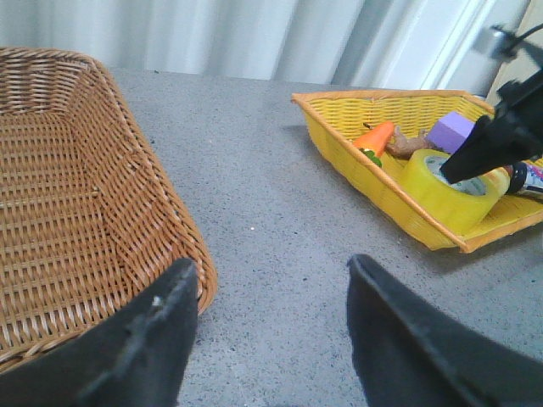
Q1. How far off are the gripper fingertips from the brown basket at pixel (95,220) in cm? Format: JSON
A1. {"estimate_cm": 25.9}

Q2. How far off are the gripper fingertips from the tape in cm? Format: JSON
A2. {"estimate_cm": 40.6}

